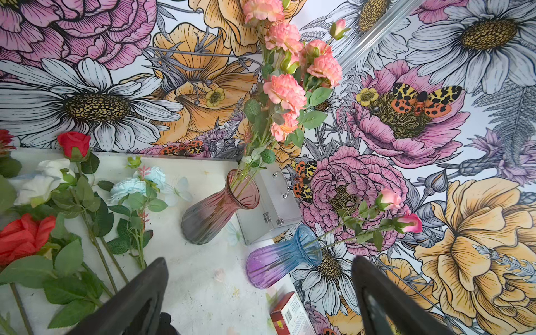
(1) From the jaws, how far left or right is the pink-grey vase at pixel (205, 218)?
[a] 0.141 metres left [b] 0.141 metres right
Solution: a
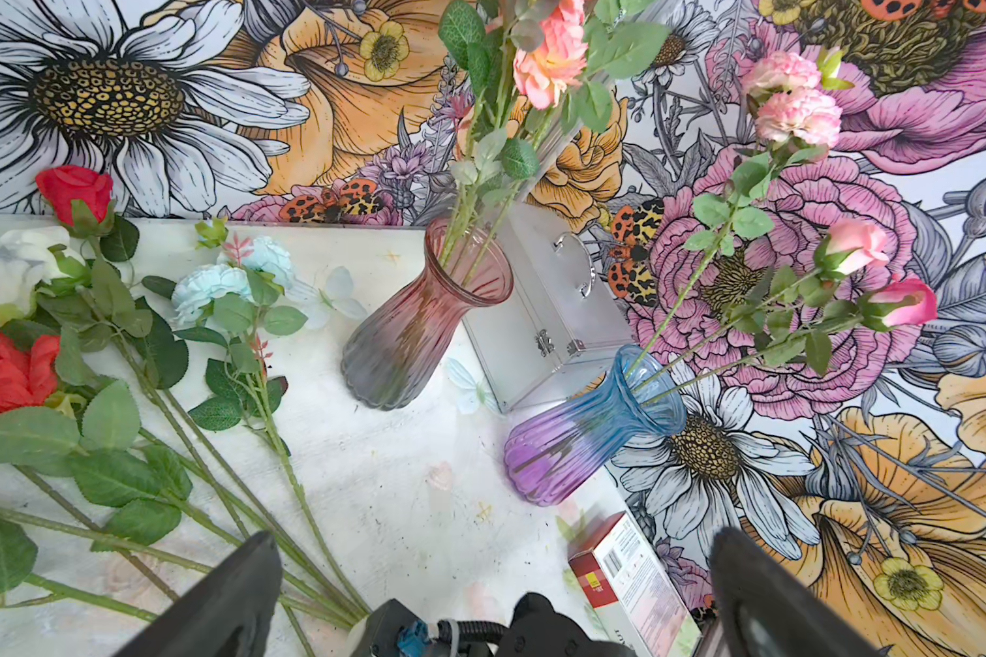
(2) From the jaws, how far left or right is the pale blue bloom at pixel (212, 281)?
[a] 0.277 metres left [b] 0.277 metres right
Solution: a
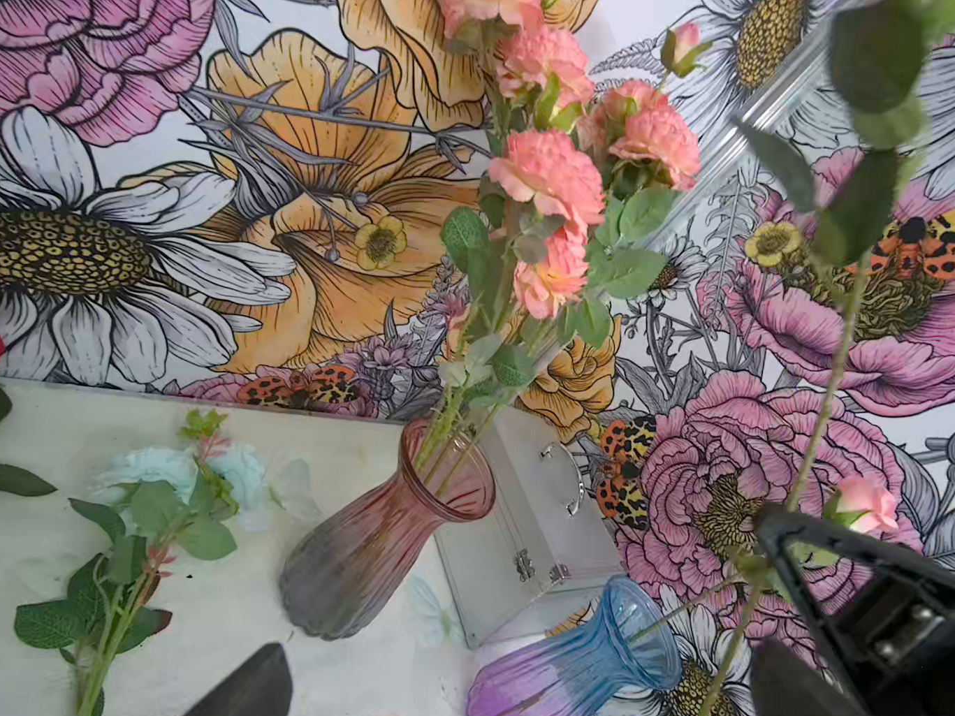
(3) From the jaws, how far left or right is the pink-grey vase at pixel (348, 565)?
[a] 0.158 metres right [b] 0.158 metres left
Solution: b
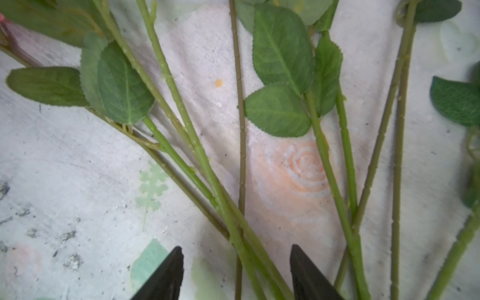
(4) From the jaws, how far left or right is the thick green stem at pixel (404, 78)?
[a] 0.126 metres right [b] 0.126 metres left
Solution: a
